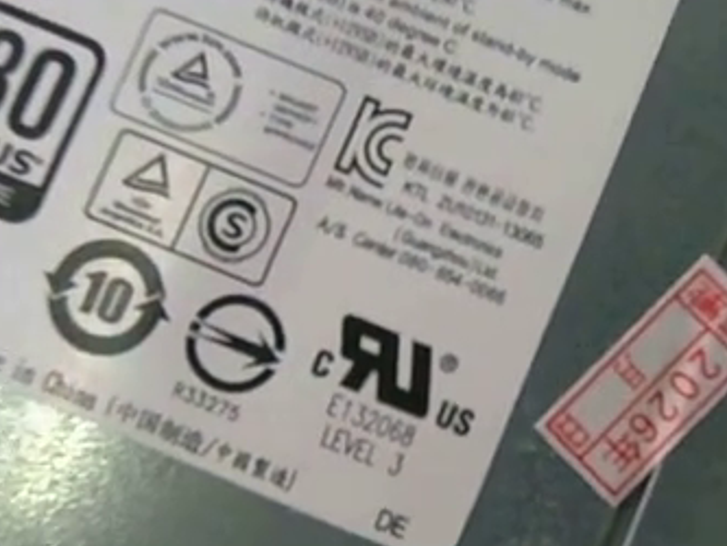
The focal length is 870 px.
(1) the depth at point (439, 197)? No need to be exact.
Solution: about 5 centimetres
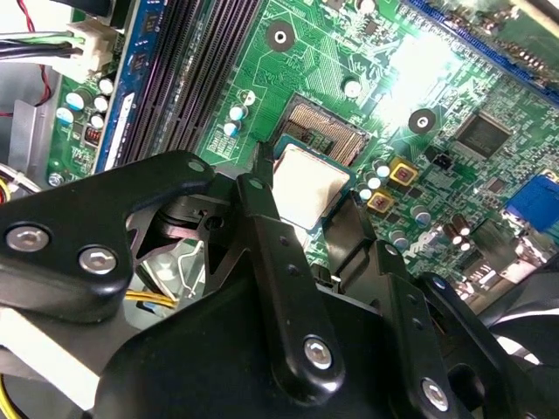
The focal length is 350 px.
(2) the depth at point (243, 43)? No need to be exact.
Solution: about 15 centimetres
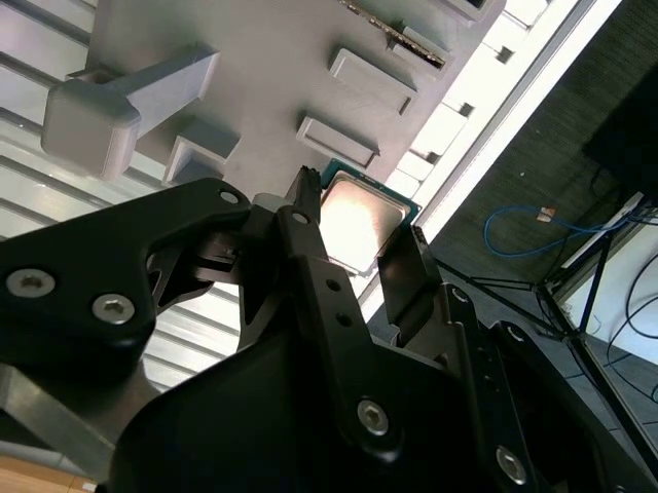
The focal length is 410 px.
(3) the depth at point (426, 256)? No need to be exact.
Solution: about 14 centimetres
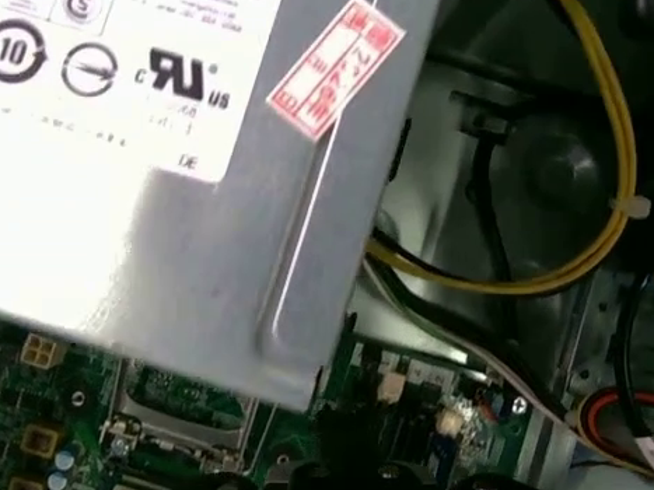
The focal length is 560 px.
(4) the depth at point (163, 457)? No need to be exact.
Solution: about 20 centimetres
